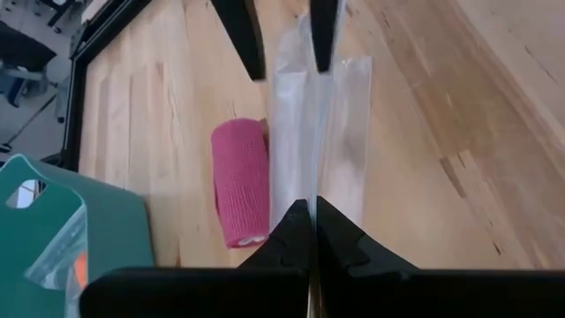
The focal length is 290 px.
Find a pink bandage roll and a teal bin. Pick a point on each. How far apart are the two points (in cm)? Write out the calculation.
Pink bandage roll: pixel (240, 159), depth: about 22.8 cm
Teal bin: pixel (118, 238), depth: about 26.9 cm
Offset across the image: about 14.4 cm
Depth offset = 26.9 - 22.8 = 4.1 cm
Distance = sqrt(offset across the image^2 + depth offset^2) = sqrt(14.4^2 + 4.1^2) = 15.0 cm
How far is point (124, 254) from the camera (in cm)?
26.4
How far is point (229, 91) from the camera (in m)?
0.306
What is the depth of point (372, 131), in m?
0.209
